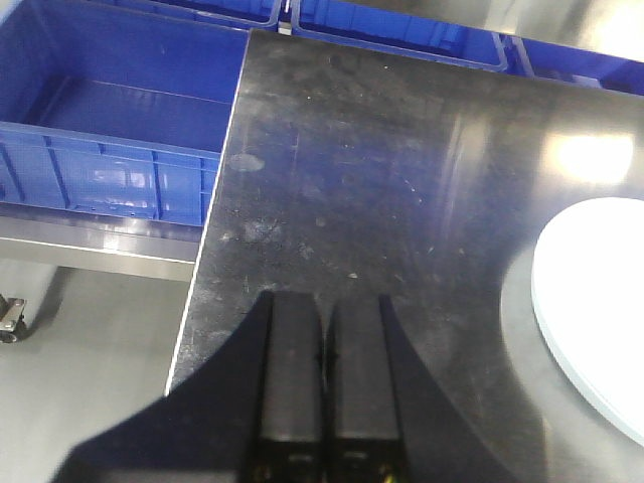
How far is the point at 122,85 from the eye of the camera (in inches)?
37.91

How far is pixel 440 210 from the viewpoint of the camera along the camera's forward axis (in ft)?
1.153

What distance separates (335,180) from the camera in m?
0.354

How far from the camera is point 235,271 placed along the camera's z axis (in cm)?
29.4

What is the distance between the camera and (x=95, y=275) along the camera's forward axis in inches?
46.62

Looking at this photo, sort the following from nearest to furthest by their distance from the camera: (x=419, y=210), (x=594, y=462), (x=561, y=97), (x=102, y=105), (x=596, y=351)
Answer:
(x=594, y=462) → (x=596, y=351) → (x=419, y=210) → (x=561, y=97) → (x=102, y=105)

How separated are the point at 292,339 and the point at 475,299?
23.5cm

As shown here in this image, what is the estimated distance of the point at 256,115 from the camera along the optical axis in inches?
15.14

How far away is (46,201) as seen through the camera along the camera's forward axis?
0.760m

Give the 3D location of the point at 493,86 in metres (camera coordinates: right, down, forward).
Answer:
(0.165, -0.123, 0.462)

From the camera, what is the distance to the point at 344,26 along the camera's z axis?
1.003 m

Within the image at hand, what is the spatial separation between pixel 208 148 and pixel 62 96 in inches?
11.39

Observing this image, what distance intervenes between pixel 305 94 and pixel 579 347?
26.8cm

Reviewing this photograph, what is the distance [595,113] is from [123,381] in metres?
0.974

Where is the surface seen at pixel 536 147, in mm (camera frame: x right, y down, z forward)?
(185, -60, 416)

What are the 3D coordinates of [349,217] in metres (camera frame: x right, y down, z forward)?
(0.024, -0.002, 0.334)

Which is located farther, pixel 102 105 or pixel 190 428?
pixel 102 105

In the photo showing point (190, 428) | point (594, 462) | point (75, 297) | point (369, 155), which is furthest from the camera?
point (75, 297)

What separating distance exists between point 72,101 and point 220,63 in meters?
0.279

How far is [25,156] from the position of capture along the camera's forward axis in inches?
26.89

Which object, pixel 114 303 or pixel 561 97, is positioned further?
pixel 114 303

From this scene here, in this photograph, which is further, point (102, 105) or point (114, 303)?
point (114, 303)

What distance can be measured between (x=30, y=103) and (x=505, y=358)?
0.884 m
